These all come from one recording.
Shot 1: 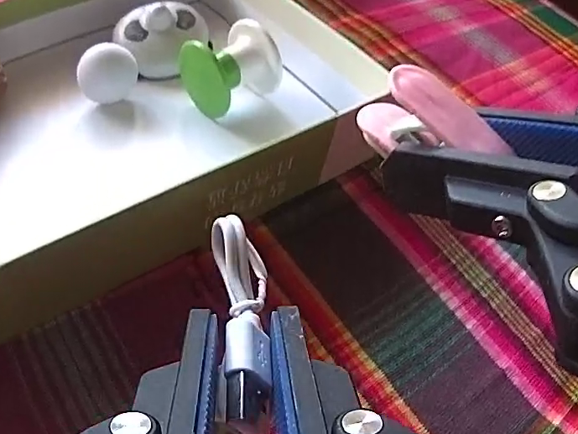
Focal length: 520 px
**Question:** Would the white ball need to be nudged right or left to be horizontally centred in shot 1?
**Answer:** right

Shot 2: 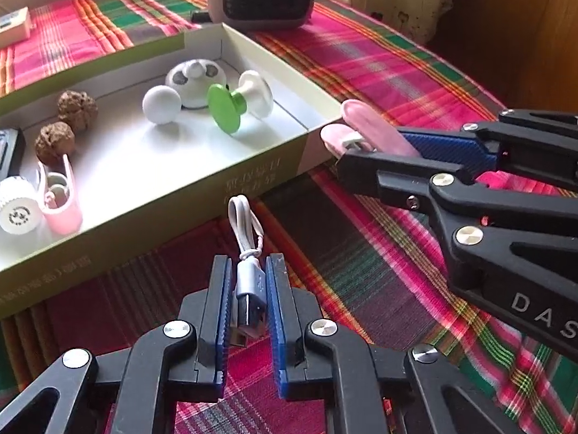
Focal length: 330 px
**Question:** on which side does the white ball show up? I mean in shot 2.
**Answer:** left

